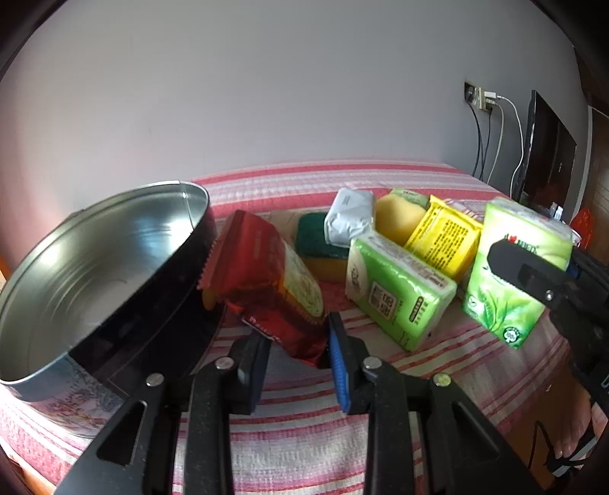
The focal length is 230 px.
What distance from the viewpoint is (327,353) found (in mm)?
99

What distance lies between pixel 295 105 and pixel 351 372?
0.517 m

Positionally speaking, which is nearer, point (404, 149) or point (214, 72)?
point (214, 72)

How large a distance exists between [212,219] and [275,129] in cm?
39.8

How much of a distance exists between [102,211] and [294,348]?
0.293 meters

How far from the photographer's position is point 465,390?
0.094 m

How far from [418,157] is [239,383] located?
2.299 ft

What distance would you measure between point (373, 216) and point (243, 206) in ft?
0.658

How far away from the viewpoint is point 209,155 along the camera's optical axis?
0.452 m

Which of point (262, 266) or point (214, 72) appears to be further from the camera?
point (214, 72)

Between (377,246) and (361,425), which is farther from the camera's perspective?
(377,246)

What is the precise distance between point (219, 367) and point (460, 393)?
83 mm

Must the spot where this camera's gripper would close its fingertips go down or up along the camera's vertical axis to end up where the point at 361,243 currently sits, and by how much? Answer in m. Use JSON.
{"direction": "up", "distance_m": 0.045}

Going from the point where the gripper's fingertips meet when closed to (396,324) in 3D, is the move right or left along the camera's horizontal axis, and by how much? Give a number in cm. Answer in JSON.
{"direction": "right", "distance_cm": 5.8}

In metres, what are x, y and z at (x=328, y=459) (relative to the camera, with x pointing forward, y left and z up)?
(0.079, -0.014, -0.092)

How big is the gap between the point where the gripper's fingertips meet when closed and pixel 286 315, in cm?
5.3

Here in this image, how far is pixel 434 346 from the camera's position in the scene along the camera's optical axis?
0.123 meters

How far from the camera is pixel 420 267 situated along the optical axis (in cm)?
11.5

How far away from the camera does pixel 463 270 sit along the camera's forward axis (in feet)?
0.413

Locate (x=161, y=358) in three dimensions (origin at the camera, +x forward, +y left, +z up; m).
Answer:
(0.095, 0.069, -0.049)

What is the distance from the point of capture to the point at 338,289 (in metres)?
0.171

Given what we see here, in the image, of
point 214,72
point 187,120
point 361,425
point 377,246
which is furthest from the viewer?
point 187,120

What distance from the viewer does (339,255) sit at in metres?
0.161

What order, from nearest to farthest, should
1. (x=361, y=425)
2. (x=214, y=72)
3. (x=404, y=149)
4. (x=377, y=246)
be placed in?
(x=361, y=425), (x=377, y=246), (x=214, y=72), (x=404, y=149)

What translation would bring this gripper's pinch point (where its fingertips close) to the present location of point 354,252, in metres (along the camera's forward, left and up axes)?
(0.008, -0.034, 0.040)

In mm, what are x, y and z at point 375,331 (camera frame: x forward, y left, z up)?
(139, -49, -45)

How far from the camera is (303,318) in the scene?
86mm
